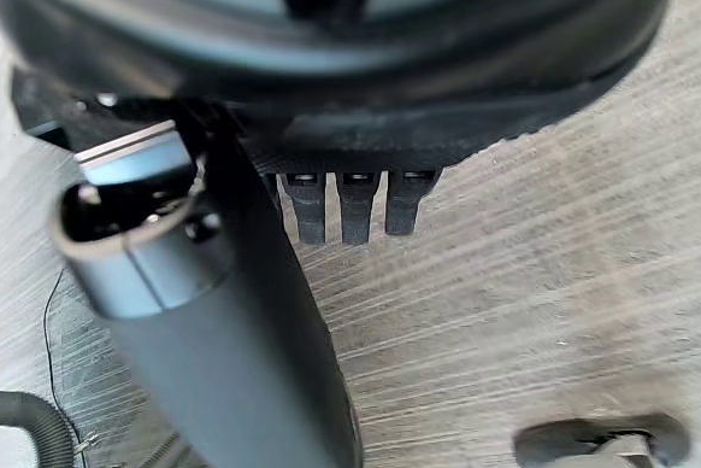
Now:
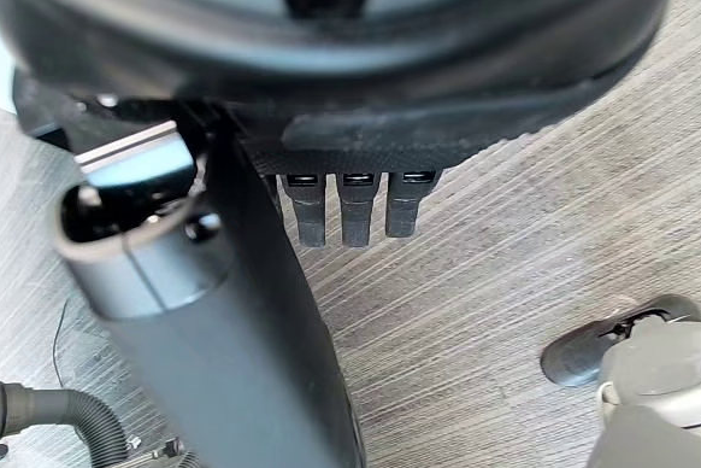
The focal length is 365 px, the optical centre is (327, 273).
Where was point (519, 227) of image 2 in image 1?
[516, 297]
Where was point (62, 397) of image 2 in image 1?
[14, 400]
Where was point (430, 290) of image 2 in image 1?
[416, 340]
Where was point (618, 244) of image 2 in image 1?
[615, 340]
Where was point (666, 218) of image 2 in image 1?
[671, 325]
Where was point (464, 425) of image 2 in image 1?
out of view
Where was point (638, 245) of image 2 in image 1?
[636, 346]
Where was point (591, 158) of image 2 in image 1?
[603, 242]
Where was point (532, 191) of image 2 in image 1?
[536, 263]
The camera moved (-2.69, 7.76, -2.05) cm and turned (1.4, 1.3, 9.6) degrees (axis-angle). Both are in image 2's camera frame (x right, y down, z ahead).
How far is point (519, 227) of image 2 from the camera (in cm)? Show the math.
In image 1: (516, 297)
Lens distortion: small
Corrected for the turn = (516, 297) rotated by (-1.4, -1.3, -9.6) degrees = (508, 275)
Shift in y = 275 - 227 = 48 px
Pixels from centre = 275 - 273 = 2 px
Depth = (focal length * move down - pixels from centre * move ahead) / shift = (365 * 7.76 - 2 * (-2.05)) / 48 = (2832.4 - (-4.1)) / 48 = 2836.5 / 48 = 59.1 cm
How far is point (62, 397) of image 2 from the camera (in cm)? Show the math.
In image 1: (14, 400)
Lens distortion: small
Corrected for the turn = (14, 400) rotated by (-1.4, -1.3, -9.6) degrees = (23, 466)
Shift in y = 466 - 397 = 69 px
Pixels from centre = 466 - 273 = 193 px
Depth = (focal length * move down - pixels from centre * move ahead) / shift = (365 * 7.76 - 193 * (-2.05)) / 69 = (2832.4 - (-395.65)) / 69 = 3228.05 / 69 = 46.8 cm
